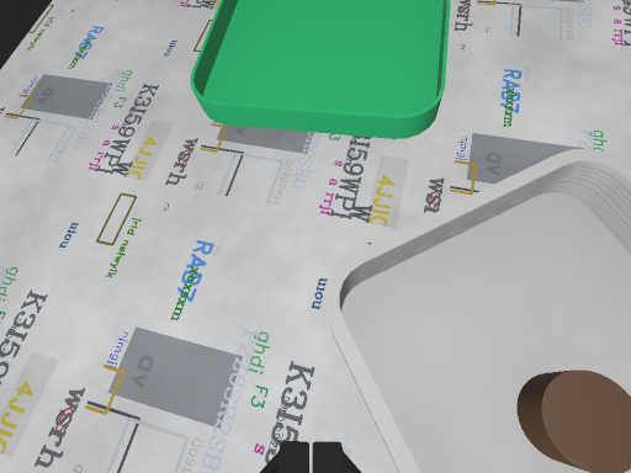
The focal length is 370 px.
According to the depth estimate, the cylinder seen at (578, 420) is 142mm from the camera.
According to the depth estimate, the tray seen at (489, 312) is 184mm from the camera.
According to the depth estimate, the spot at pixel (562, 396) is 146mm from the camera.
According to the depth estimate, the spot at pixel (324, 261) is 206mm from the camera.
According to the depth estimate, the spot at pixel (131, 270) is 215mm from the camera.
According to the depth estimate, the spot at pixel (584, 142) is 219mm from the camera.
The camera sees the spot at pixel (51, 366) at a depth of 198mm.
